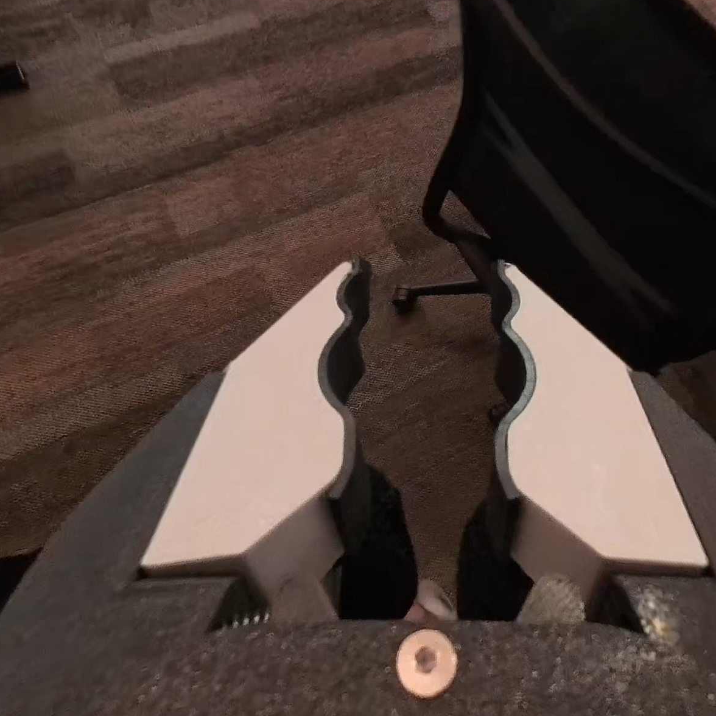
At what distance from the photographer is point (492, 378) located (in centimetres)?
121.6

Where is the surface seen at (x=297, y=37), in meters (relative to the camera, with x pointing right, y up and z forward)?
(-0.180, 1.027, 1.537)

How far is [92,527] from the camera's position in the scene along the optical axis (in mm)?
75

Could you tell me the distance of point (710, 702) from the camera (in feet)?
0.147

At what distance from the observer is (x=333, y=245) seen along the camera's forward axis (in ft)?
4.373

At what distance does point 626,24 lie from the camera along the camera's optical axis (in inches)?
12.20

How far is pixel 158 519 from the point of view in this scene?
0.075m

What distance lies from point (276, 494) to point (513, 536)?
0.036m

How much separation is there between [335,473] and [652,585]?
4.5 cm

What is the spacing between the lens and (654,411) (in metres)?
0.080

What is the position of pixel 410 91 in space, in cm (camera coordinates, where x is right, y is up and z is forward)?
(17.2, 84.1, 146.8)

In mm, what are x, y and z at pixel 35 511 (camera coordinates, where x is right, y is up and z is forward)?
(-663, -314, 1193)

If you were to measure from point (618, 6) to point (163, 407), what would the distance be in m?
1.175

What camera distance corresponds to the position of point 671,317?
557 millimetres

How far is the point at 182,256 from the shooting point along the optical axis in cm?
134.2
